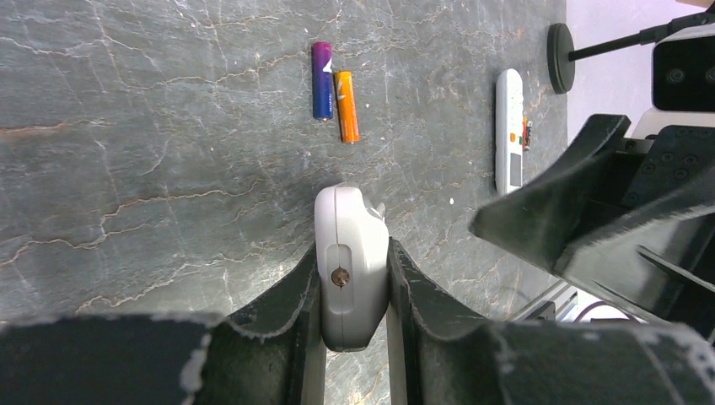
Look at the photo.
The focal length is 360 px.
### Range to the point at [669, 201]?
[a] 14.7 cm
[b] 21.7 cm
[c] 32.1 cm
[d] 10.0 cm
[a]

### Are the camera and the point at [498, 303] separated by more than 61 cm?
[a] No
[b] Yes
[a]

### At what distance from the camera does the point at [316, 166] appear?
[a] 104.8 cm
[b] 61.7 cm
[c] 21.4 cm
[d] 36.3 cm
[c]

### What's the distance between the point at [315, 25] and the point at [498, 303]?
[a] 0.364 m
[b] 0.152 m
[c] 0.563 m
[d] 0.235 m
[a]

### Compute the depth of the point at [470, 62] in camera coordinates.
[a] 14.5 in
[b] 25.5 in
[a]

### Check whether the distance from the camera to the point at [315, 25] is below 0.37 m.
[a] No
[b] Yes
[b]

